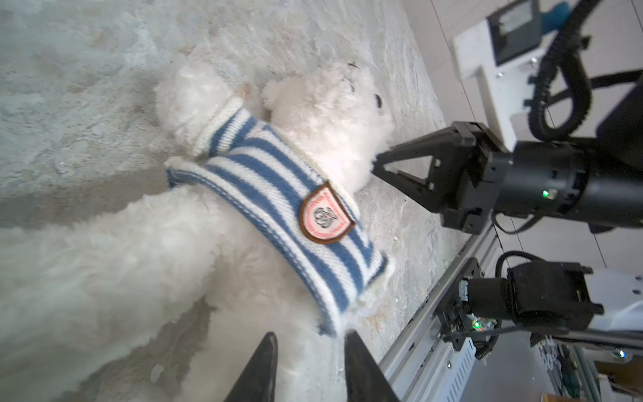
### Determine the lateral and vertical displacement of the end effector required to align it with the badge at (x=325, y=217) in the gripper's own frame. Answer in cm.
1.0 centimeters right and 2.9 centimeters up

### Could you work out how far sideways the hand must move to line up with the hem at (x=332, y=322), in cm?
1.2 centimeters right

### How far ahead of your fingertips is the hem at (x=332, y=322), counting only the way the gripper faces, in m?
~0.018 meters

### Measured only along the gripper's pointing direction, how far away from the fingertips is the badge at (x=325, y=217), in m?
~0.052 meters

